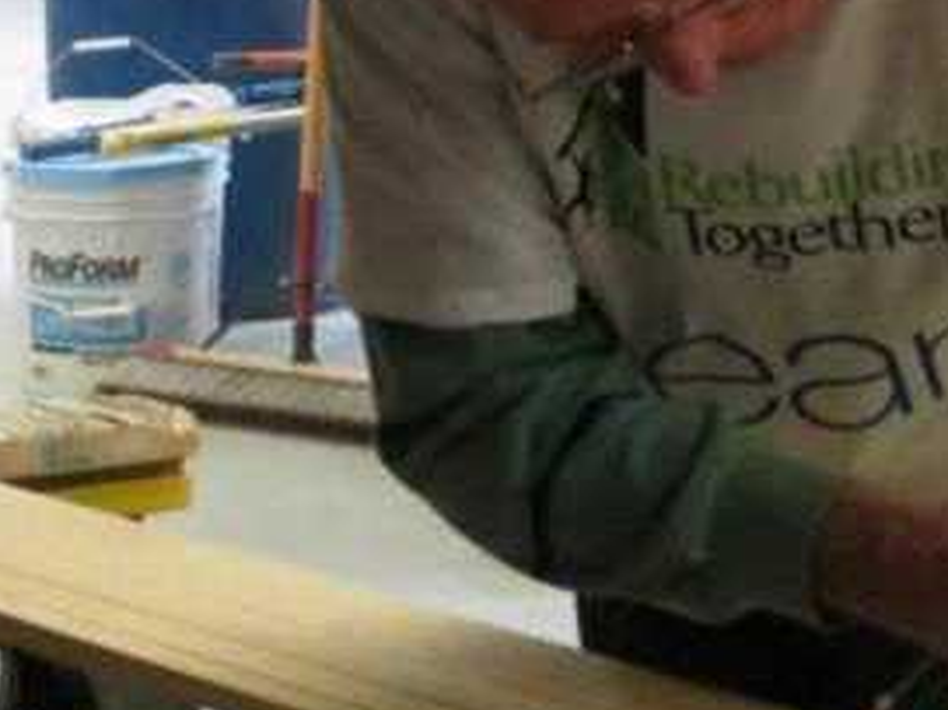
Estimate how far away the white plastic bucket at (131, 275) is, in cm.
659.8
